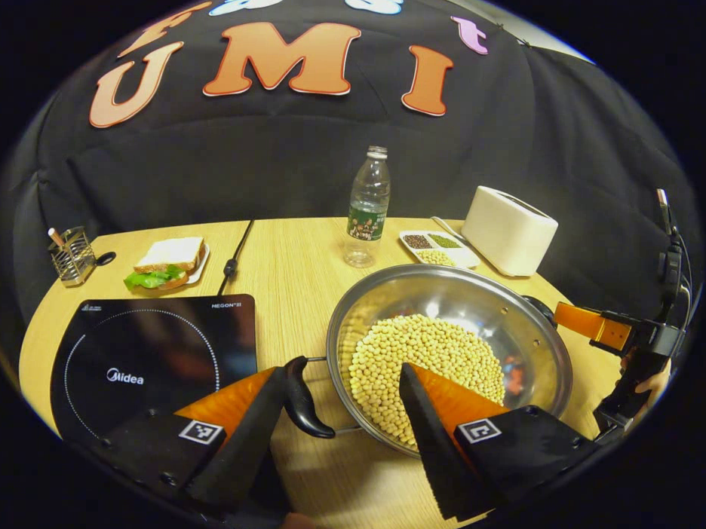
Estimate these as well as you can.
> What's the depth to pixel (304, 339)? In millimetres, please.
About 258 mm.
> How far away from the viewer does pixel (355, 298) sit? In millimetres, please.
About 237 mm.
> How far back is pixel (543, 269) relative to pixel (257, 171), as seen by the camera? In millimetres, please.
About 197 mm.
